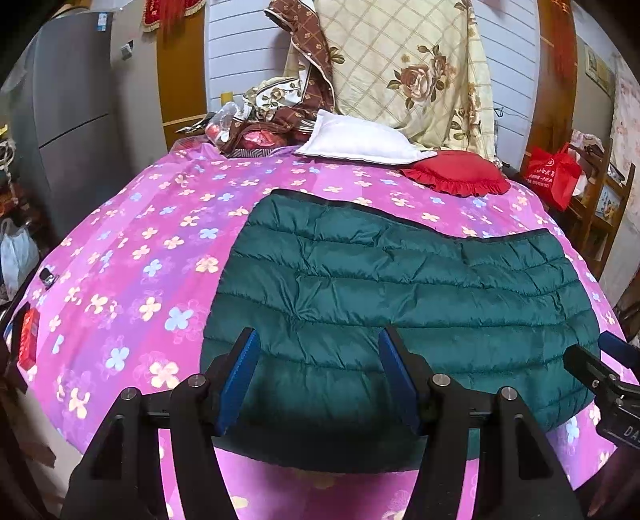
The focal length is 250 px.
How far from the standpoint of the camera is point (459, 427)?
5.1cm

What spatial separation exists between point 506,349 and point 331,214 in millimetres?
205

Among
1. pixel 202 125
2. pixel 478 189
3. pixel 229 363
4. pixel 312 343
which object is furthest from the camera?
pixel 202 125

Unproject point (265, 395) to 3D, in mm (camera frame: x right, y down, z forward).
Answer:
(-35, 80, 138)

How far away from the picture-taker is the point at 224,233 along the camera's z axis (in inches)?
16.23

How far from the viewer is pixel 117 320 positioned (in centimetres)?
25.8

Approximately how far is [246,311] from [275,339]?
3.1cm

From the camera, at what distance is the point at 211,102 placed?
99.6 centimetres

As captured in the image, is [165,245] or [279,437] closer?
[279,437]

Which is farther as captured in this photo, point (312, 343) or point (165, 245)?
point (165, 245)

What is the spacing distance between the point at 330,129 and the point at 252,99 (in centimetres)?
40.5

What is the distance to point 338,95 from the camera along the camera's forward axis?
840 millimetres

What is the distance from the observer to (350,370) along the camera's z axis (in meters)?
0.152

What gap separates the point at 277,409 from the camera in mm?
134

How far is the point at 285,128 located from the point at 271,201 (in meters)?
0.759

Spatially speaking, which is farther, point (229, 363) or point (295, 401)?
point (295, 401)

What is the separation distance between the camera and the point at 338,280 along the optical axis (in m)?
0.201

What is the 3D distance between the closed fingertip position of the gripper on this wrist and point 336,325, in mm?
51

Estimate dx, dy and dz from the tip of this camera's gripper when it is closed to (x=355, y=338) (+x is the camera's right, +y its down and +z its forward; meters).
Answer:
(0.025, 0.014, 0.036)

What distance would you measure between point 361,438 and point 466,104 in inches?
44.90

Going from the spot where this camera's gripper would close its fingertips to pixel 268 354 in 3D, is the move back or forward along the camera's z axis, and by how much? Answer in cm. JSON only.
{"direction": "forward", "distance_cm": 2.6}

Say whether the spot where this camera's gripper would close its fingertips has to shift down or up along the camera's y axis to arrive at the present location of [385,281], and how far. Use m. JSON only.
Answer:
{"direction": "up", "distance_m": 0.024}

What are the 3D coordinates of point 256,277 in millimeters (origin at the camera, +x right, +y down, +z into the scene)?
(-52, 8, 197)

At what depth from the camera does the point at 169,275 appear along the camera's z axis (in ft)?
1.082

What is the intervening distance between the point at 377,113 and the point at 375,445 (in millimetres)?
1114

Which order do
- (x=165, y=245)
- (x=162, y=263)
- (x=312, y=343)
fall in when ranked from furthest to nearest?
(x=165, y=245)
(x=162, y=263)
(x=312, y=343)

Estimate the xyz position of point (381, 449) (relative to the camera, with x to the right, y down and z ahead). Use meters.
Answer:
(0.040, 0.118, 0.125)
